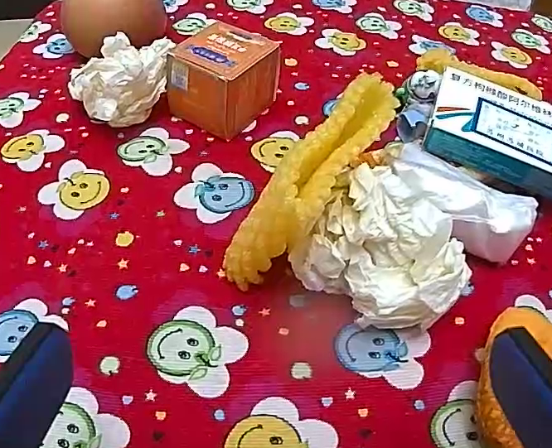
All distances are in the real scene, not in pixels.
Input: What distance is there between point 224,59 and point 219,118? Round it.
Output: 3 cm.
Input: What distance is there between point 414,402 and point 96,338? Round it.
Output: 13 cm.
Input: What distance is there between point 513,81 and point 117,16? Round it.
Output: 27 cm.
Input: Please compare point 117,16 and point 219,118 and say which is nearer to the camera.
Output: Point 219,118.
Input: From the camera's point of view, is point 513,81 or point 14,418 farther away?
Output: Point 513,81.
